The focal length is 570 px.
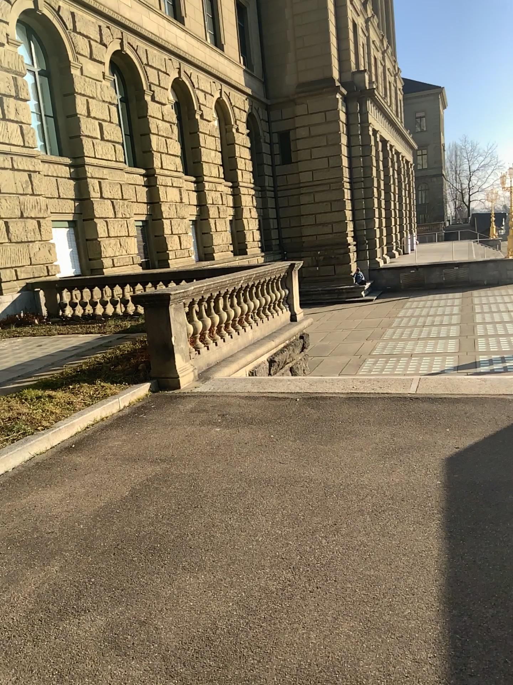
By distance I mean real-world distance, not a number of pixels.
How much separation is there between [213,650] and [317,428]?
8.29 ft

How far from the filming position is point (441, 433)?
4.12m

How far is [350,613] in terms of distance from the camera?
2.29 m

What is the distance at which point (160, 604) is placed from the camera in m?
2.43

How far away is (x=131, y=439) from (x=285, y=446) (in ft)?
4.68

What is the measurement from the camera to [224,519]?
317 cm

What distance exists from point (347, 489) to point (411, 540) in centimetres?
67

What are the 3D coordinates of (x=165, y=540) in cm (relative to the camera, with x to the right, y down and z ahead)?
(-47, 108, 298)

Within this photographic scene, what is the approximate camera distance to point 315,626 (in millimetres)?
2227

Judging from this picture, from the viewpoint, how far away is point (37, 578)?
2717 millimetres

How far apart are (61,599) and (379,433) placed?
254 cm

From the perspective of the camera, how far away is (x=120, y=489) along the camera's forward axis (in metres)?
3.70

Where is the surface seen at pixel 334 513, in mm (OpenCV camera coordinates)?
(432, 980, 3115)

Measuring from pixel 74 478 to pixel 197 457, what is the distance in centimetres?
87

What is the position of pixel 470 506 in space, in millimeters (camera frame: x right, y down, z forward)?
(1151, 913, 3037)

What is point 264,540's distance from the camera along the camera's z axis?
2.90 metres

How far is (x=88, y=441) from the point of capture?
4.93 meters
